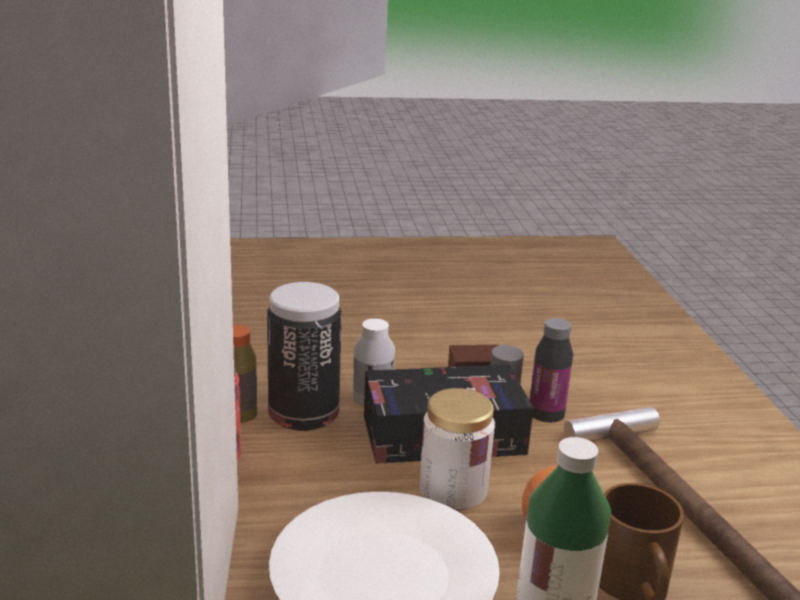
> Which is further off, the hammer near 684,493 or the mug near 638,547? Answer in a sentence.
Between the hammer near 684,493 and the mug near 638,547, the greater distance from the camera belongs to the hammer.
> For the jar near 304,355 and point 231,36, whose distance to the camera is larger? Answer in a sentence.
Of the jar near 304,355 and point 231,36, the one with the larger depth is point 231,36.
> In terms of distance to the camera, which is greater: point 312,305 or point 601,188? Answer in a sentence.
Between point 312,305 and point 601,188, the greater distance from the camera belongs to point 601,188.
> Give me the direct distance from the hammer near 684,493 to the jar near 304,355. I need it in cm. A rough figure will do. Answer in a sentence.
The segment joining the hammer near 684,493 and the jar near 304,355 has a length of 42 cm.
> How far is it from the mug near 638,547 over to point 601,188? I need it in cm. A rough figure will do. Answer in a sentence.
As the crow flies, the mug near 638,547 to point 601,188 is 333 cm.
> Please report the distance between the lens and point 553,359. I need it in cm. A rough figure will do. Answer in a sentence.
Looking through the camera, point 553,359 is about 107 cm away.
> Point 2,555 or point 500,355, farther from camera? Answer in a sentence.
Out of point 2,555 and point 500,355, the one further from the camera is point 500,355.
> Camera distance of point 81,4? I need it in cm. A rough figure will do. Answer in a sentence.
Seen from the camera, point 81,4 lies at a depth of 50 cm.
